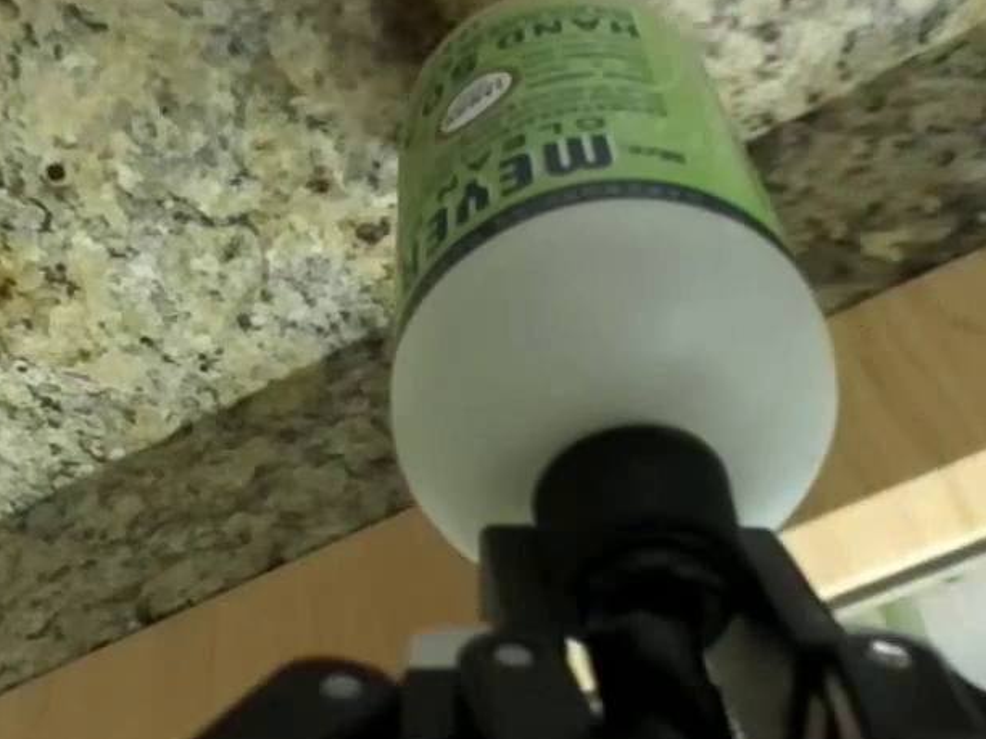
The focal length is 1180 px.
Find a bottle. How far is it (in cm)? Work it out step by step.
Pixel: (604, 292)
Opposite edges: (400, 283), (785, 244)
Size in the image = √((785 − 400)² + (283 − 244)²) = 387 px
Real size ≈ 6.0 cm
Distance = focal length × real size / size in the image = 1180 × 6.0 / 387 = 18.3 cm
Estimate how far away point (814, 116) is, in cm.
32.7
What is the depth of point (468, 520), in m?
0.19
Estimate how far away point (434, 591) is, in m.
0.29
